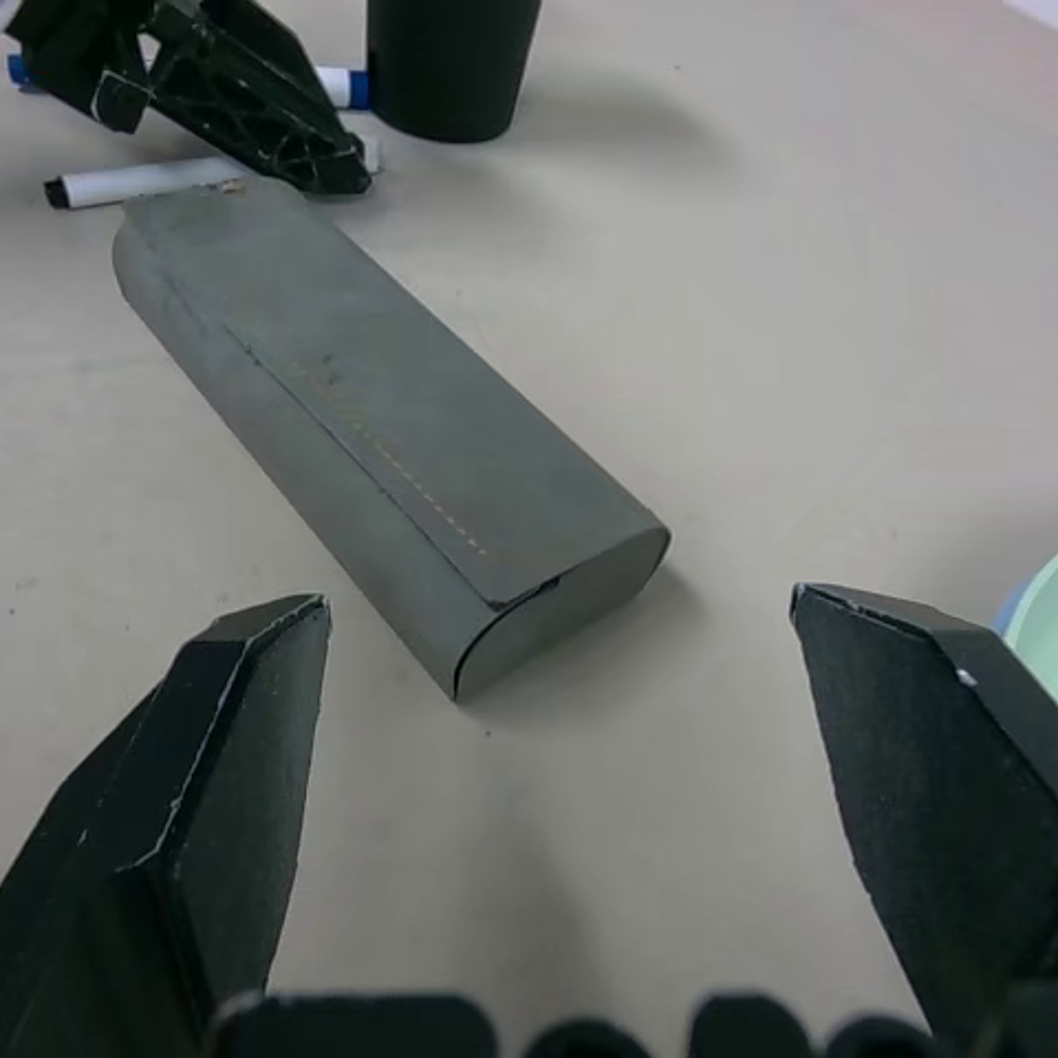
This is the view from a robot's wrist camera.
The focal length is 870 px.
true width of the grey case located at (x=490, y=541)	5.2 cm
